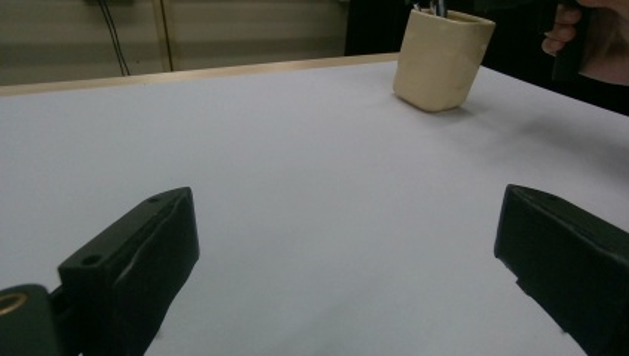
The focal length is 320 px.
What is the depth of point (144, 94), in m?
0.368
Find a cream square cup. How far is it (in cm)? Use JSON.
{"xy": [447, 42], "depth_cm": 36.0}
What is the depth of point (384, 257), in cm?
21.2
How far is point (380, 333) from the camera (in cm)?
17.0
